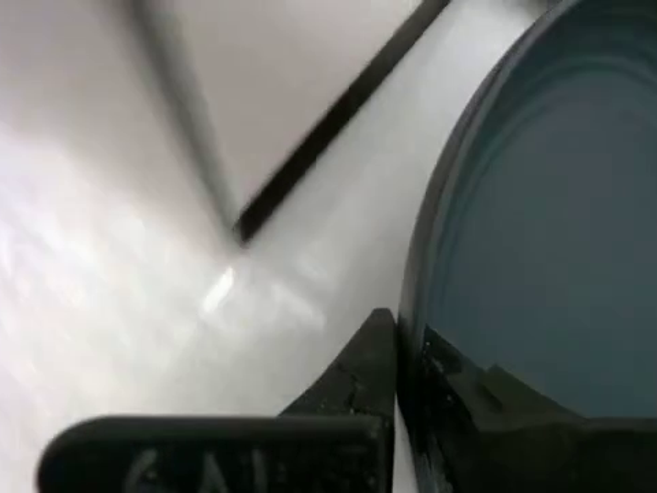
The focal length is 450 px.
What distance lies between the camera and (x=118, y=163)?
0.599ft

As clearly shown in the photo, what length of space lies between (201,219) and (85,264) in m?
0.046

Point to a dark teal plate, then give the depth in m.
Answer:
(597,234), 0.135 m

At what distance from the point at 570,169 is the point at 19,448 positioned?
0.203 metres

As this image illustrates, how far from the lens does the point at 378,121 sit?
0.202 metres

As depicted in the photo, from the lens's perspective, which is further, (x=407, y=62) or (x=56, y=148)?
(x=407, y=62)

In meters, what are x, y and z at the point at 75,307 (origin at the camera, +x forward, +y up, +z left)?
(0.168, -0.023, 0.093)

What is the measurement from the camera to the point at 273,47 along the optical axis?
20.4 cm

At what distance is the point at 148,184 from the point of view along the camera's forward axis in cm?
18.2

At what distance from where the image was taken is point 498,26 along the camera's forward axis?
0.741 feet

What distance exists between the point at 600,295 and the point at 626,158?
45 millimetres

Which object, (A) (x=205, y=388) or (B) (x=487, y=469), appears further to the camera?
(A) (x=205, y=388)

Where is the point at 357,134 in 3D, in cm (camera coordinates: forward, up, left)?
(19.9, 5.0, -1.3)

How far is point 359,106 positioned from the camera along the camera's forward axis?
204mm

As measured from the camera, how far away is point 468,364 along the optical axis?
74mm

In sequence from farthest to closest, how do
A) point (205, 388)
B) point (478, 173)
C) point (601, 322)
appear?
point (205, 388) → point (601, 322) → point (478, 173)

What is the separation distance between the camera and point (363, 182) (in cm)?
19.4

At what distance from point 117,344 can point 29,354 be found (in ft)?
0.096
